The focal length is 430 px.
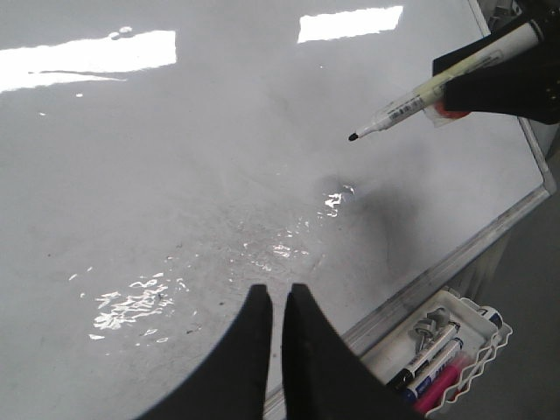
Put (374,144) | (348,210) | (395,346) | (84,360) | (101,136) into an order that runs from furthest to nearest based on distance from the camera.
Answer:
1. (395,346)
2. (374,144)
3. (348,210)
4. (101,136)
5. (84,360)

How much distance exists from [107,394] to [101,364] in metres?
0.01

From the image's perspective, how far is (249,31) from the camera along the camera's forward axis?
338 millimetres

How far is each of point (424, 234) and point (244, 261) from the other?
200mm

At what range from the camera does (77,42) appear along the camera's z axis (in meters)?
0.25

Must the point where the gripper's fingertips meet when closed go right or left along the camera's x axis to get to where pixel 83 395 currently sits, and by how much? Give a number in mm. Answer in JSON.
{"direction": "left", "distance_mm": 97}

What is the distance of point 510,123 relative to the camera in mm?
567

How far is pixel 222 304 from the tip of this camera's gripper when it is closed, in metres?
0.16

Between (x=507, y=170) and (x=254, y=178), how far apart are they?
1.238 ft

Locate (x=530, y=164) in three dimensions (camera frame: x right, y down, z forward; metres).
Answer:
(0.331, -0.038, 0.576)

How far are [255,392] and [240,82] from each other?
278mm

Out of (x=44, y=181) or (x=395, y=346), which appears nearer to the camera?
(x=44, y=181)

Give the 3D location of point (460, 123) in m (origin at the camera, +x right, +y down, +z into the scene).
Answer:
(0.204, -0.078, 0.493)

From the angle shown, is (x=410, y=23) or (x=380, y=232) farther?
(x=410, y=23)

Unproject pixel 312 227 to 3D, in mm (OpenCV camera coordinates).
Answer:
(24, 27, 328)

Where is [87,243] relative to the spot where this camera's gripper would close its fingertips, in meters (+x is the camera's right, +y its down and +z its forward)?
(-0.103, -0.006, 0.116)

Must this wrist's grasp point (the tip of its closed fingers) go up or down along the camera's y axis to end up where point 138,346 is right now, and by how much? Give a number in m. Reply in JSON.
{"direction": "down", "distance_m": 0.051}

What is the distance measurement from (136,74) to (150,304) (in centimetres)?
14.1

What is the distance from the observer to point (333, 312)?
0.32 meters

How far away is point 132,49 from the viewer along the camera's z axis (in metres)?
0.27

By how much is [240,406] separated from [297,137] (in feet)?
0.95

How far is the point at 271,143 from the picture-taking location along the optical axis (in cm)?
32.4

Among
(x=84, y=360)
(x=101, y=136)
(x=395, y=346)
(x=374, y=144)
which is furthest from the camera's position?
(x=395, y=346)

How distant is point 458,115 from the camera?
29.4 centimetres

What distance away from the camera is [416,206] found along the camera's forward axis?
410mm

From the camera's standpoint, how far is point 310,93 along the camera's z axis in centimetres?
36.2

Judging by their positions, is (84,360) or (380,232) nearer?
(84,360)
